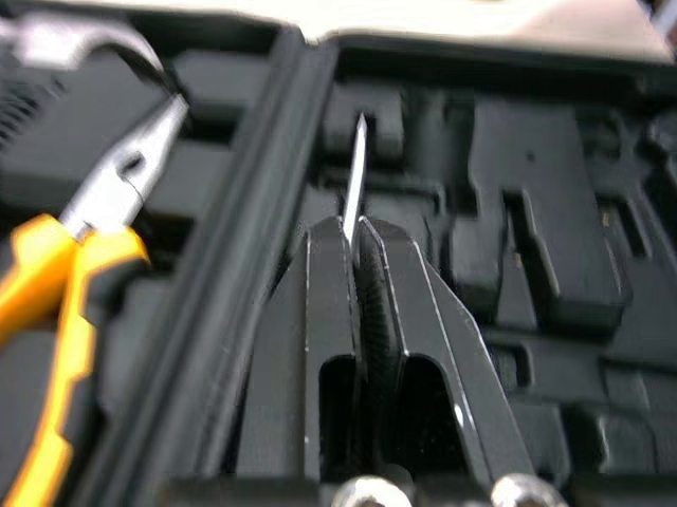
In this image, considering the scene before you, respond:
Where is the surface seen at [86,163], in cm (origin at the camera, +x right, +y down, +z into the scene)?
(-8.2, -2.9, 13.5)

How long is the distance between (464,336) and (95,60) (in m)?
0.18

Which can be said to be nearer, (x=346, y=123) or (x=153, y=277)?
(x=153, y=277)

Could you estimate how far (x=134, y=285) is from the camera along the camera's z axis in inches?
4.28

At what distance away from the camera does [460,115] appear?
16.6 centimetres

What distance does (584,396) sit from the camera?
0.11m

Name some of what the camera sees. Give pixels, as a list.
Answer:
- thin screwdriver (357, 170)

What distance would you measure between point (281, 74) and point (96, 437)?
134mm

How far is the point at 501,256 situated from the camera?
0.391 ft

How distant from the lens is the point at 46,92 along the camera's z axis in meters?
0.16

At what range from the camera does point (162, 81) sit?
165mm

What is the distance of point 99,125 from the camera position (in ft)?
0.48

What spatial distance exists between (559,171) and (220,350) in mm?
120

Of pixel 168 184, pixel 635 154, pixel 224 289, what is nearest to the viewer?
pixel 224 289

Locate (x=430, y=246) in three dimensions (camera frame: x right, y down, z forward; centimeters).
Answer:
(2.7, -0.2, 12.4)

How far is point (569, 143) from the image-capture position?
5.78 inches

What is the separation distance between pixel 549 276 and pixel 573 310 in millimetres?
11

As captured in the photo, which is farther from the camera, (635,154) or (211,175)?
(635,154)
